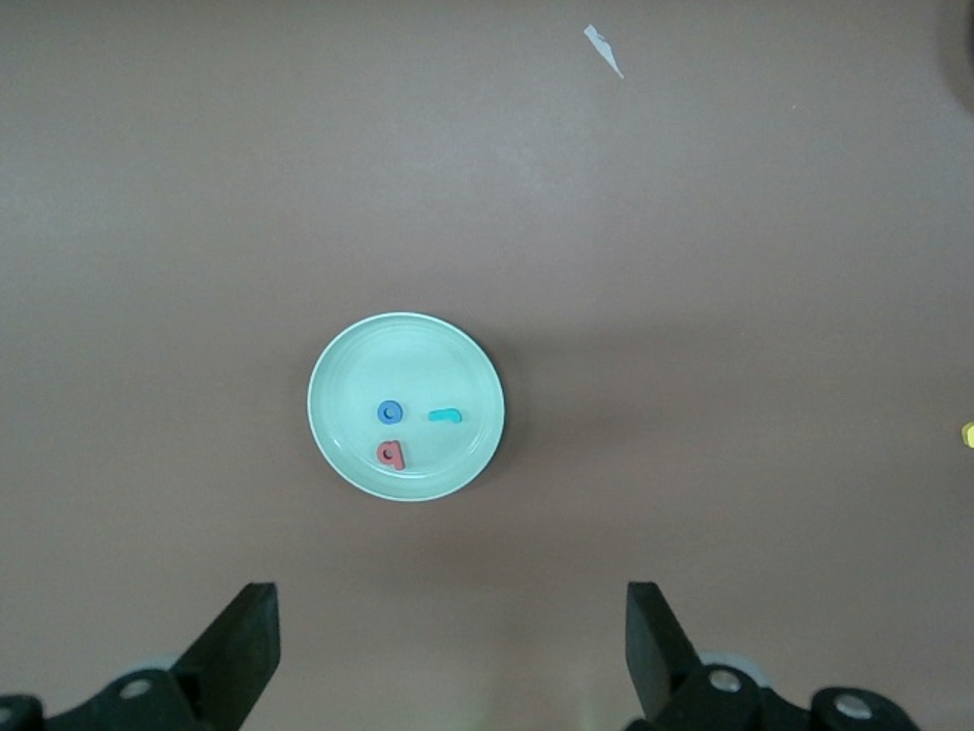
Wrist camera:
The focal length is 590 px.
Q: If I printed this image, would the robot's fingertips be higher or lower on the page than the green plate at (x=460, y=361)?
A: In the image, the robot's fingertips appear lower than the green plate at (x=460, y=361).
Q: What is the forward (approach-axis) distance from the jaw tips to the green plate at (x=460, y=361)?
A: Looks like 0.438 m.
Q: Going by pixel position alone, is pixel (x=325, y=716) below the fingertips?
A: Yes.
